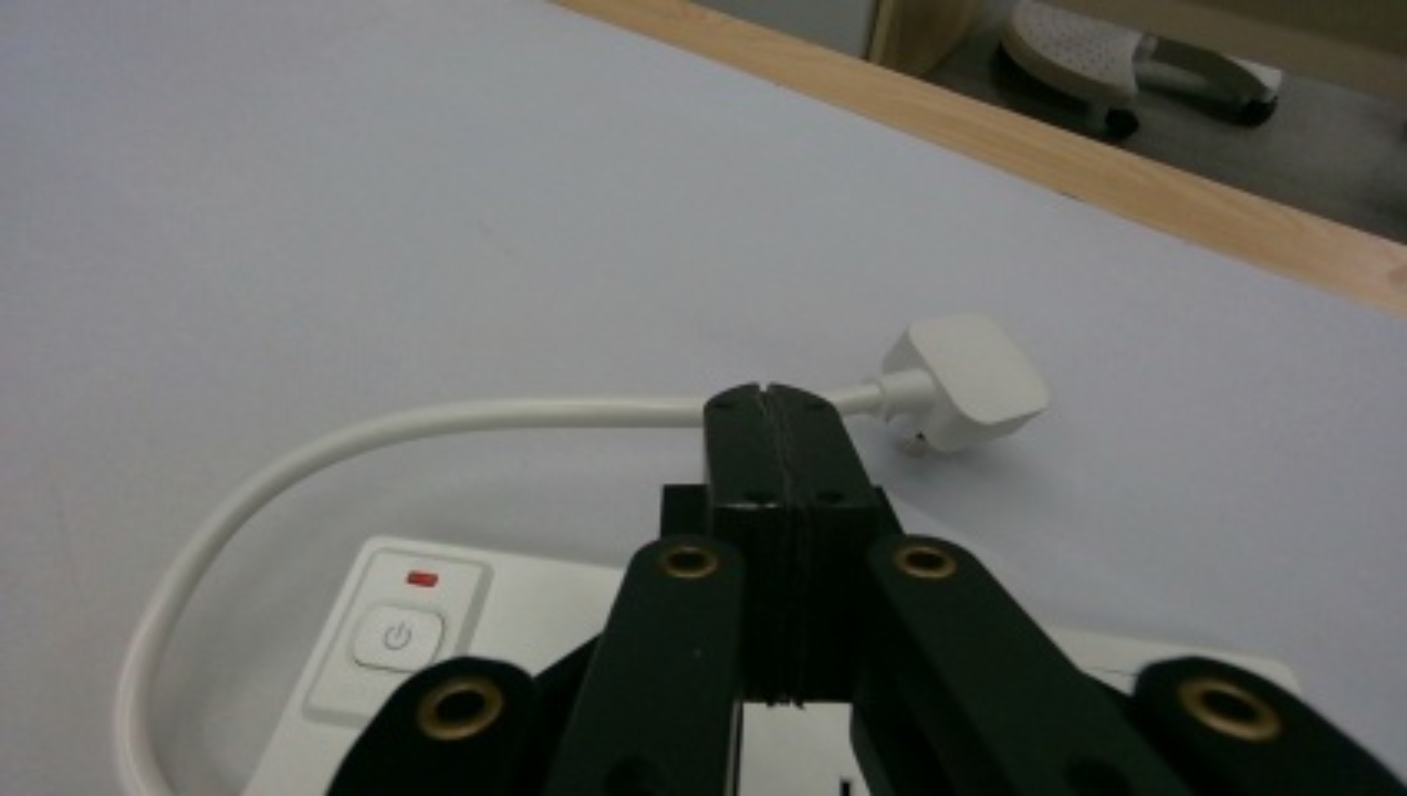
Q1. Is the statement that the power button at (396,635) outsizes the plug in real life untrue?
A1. yes

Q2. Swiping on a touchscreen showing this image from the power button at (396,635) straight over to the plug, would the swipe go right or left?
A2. right

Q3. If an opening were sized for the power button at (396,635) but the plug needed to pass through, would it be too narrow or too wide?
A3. too narrow

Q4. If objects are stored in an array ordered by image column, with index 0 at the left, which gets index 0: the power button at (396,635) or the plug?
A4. the power button

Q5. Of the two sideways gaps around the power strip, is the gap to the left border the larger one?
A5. no

